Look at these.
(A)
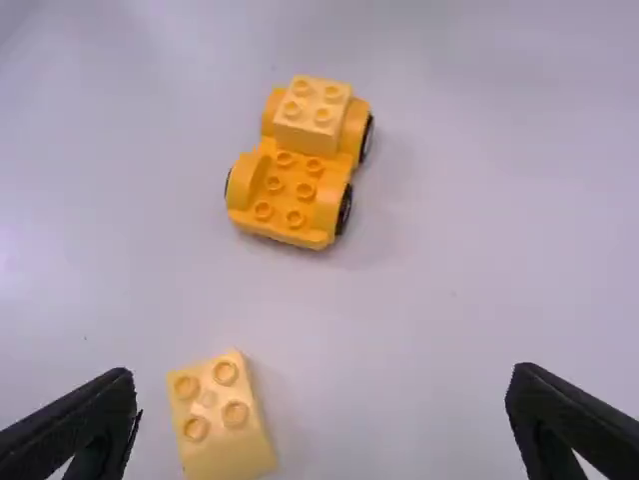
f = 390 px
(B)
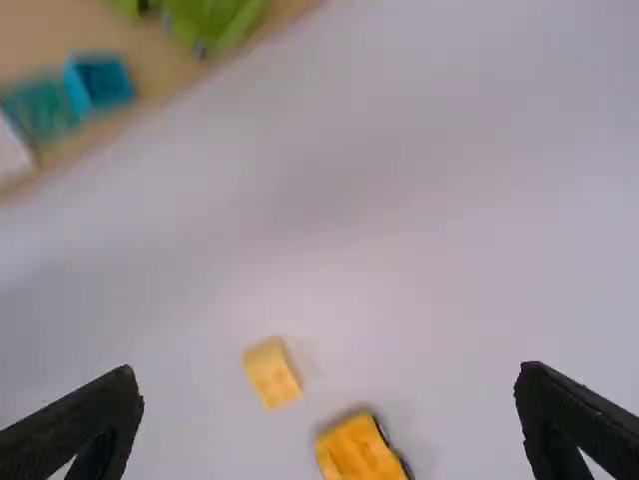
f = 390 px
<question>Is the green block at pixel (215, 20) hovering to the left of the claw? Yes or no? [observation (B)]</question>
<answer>Yes</answer>
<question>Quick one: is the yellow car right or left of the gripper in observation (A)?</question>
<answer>Left</answer>
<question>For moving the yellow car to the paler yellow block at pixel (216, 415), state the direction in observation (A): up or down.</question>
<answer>Down</answer>
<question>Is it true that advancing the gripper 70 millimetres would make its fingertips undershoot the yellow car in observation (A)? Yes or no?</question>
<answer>Yes</answer>
